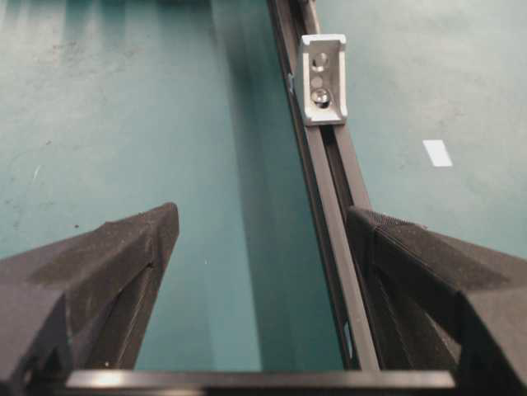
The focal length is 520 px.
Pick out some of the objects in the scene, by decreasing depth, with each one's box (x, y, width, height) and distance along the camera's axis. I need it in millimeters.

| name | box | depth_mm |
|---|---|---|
| white paper piece | [422, 139, 31, 28] | 279 |
| silver metal corner bracket | [294, 34, 53, 92] | 239 |

